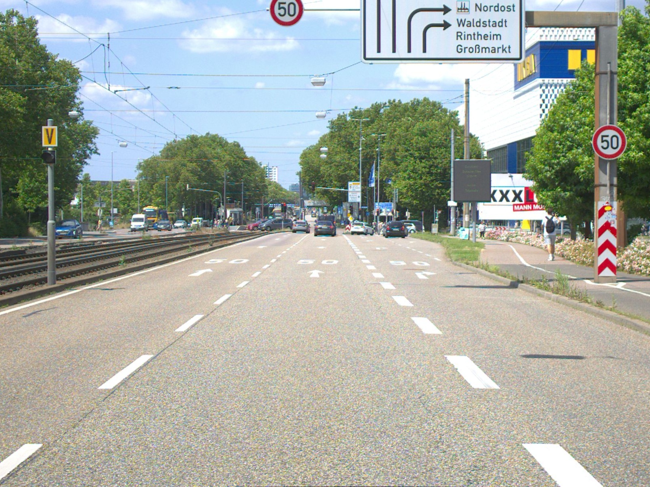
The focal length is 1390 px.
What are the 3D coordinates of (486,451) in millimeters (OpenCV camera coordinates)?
(1092, 1400, 9421)

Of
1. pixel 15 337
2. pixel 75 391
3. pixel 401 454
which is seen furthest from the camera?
pixel 15 337

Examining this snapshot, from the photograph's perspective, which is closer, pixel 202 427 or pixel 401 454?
pixel 401 454

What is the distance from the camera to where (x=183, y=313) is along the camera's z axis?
21.8 meters

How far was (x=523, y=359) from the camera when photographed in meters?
15.6

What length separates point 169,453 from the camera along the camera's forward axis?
929 centimetres

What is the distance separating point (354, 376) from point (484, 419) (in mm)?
2895

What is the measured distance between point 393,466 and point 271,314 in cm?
1347

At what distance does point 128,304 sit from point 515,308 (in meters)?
6.79

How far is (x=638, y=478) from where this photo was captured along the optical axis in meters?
8.51

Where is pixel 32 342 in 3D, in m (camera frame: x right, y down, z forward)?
(-3.54, 1.19, 16.86)

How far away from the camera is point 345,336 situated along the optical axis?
18.3 meters

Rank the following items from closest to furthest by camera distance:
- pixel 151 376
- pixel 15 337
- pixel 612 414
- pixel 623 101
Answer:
1. pixel 612 414
2. pixel 151 376
3. pixel 15 337
4. pixel 623 101

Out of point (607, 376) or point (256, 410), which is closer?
point (256, 410)

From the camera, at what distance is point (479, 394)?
1236 cm

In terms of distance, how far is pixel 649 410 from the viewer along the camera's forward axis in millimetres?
11490

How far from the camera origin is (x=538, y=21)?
29339 mm

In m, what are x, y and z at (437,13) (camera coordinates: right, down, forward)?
(2.40, -4.88, 29.62)

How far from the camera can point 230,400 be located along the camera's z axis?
11.8 m

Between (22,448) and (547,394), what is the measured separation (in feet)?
16.9

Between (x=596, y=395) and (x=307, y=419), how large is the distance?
3091mm

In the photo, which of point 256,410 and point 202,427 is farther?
point 256,410

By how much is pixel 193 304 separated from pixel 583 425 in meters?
14.2
